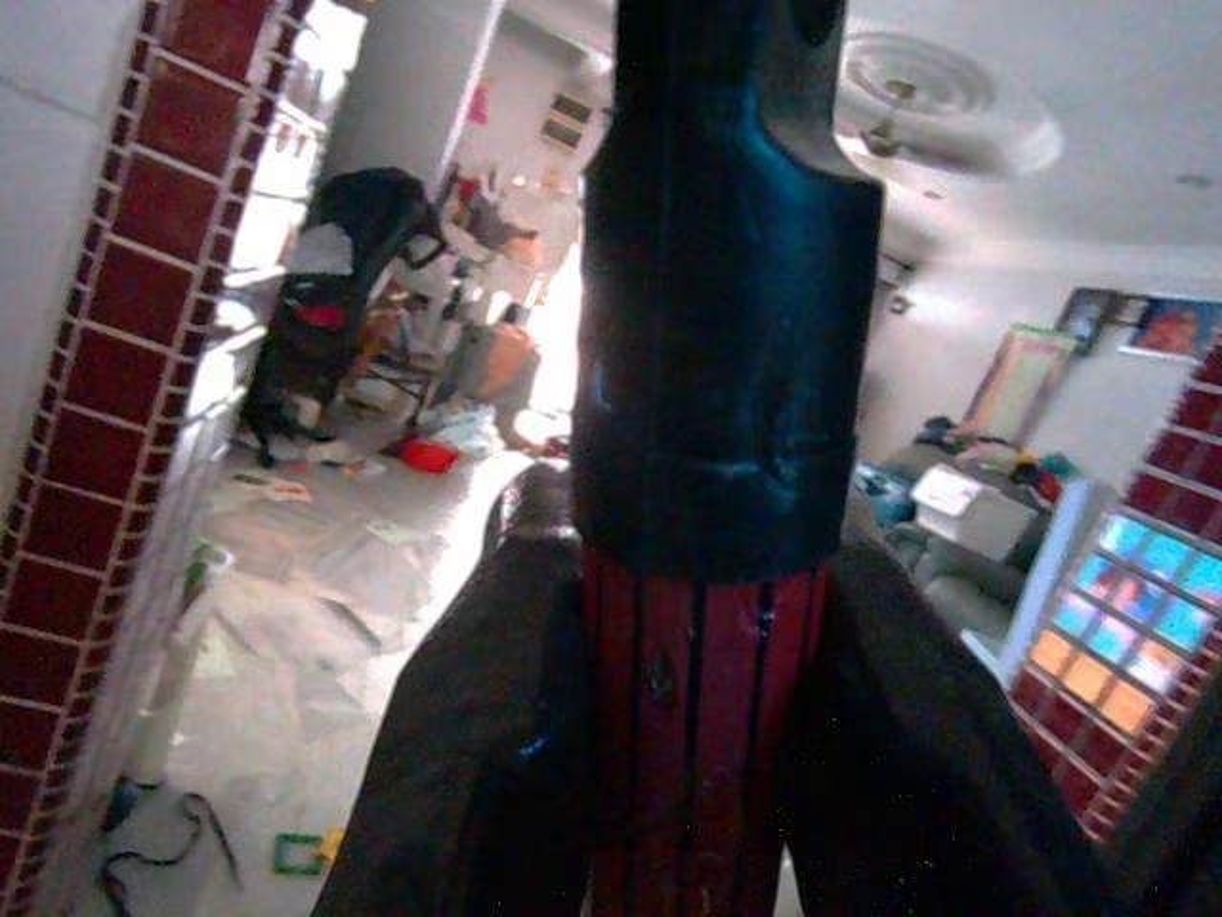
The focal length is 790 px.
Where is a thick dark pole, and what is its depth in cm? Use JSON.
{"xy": [722, 543], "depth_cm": 5.8}
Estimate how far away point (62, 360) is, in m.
0.372
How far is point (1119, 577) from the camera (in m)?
0.775
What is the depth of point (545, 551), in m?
0.072
